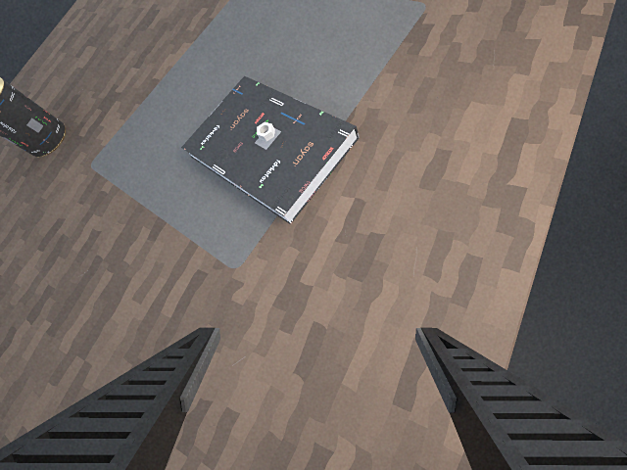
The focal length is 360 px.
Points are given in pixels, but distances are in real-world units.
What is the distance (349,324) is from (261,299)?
10.1 cm

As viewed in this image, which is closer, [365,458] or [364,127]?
[365,458]

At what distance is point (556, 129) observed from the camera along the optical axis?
1.205 ft

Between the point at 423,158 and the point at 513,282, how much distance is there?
0.160 m

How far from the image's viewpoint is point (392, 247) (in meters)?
0.370

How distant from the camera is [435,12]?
47.7 cm

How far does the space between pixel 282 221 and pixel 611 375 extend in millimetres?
1151

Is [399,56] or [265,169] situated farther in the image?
[399,56]

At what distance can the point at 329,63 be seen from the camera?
0.498m

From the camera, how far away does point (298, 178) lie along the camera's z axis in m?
0.410

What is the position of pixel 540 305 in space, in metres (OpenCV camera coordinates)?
(0.722, 0.226, 1.143)

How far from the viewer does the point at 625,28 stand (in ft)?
4.675

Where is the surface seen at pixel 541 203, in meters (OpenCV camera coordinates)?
(0.218, -0.030, 0.344)

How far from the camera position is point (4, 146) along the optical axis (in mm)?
658

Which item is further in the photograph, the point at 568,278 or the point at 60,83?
the point at 568,278

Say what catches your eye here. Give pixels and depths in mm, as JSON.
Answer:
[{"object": "can", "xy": [27, 122], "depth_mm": 557}, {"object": "book", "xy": [278, 159], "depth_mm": 429}, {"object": "nut", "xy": [263, 129], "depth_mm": 448}]

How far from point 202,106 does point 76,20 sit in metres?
0.484

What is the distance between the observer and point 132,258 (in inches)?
18.33
